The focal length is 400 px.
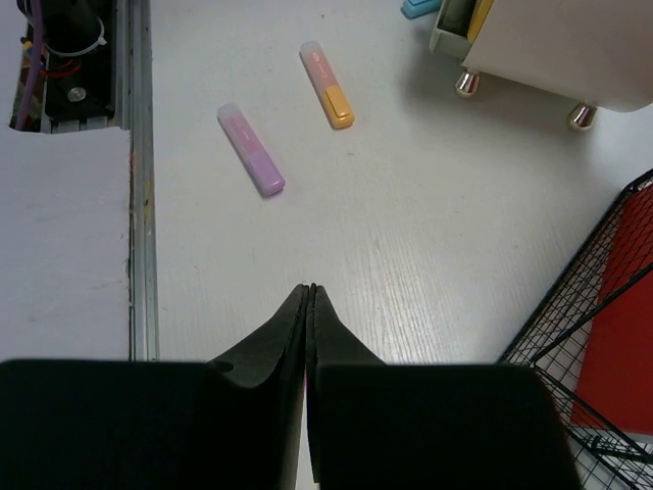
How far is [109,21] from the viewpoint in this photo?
46.7 cm

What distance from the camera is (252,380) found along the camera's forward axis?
0.211 feet

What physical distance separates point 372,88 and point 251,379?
43.7cm

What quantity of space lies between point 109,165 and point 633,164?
1.796ft

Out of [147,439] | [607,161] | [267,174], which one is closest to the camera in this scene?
[147,439]

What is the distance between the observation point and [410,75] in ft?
1.490

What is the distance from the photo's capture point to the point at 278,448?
0.060 metres

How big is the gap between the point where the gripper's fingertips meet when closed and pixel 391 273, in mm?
234

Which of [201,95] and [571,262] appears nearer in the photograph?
[571,262]

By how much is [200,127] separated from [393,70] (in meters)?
0.226

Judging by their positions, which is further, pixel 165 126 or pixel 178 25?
pixel 178 25

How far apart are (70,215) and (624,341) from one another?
0.497 meters

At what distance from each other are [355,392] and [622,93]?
432mm

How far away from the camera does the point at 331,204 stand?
1.304ft

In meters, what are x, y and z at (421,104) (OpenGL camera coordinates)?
(0.105, 0.162, -0.440)

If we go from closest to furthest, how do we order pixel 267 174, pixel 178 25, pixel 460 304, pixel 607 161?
1. pixel 460 304
2. pixel 267 174
3. pixel 607 161
4. pixel 178 25

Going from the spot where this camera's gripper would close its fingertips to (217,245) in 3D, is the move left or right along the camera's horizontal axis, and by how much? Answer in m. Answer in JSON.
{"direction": "left", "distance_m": 0.098}

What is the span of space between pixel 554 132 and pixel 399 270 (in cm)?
23.9

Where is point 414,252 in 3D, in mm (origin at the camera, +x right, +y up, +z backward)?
(84, -2, -381)

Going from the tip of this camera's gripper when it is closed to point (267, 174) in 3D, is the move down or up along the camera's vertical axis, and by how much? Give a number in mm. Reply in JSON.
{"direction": "up", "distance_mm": 92}

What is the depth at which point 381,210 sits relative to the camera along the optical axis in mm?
395

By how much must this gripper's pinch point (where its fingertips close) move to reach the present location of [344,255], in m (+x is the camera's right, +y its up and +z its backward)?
(0.023, 0.012, -0.230)

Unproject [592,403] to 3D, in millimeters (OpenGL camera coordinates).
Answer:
(208, -120, -309)

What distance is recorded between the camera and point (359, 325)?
0.357 metres

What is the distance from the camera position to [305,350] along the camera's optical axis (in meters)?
0.093

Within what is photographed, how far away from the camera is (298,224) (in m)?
0.390

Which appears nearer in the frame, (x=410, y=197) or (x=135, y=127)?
(x=410, y=197)
